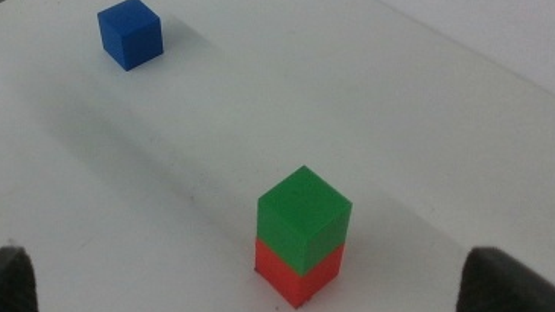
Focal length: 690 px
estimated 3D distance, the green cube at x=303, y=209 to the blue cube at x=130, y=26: 31.1 cm.
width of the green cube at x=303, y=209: 6.8 cm.
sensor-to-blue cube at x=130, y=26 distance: 71.6 cm.
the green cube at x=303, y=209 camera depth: 49.6 cm.
